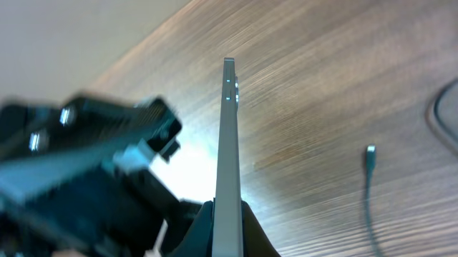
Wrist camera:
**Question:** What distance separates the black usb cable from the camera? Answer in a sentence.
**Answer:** It's about 314 millimetres away.

